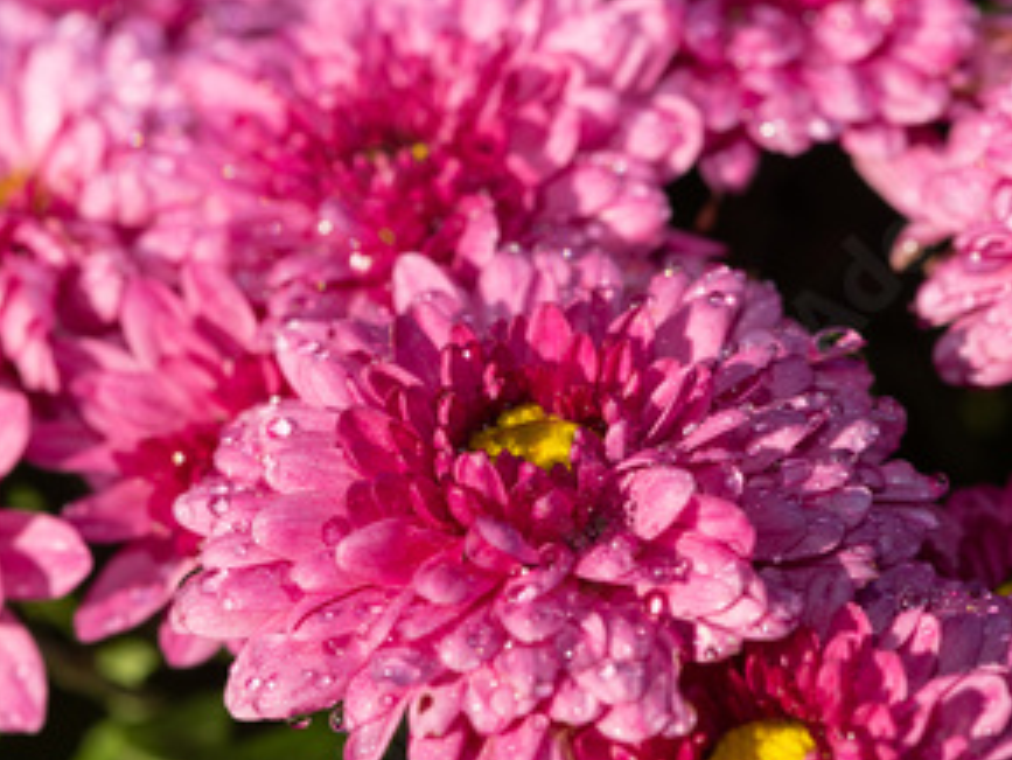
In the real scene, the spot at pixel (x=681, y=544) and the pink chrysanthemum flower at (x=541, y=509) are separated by 1.0 centimeters, point to point.
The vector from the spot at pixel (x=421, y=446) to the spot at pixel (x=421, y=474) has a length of 0.2 centimeters.
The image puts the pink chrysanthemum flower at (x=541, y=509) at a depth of 18.3 centimeters.
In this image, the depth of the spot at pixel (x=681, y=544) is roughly 18.2 centimeters.
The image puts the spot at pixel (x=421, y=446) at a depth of 18.8 centimeters.
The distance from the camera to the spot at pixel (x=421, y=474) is 18.7 centimeters.
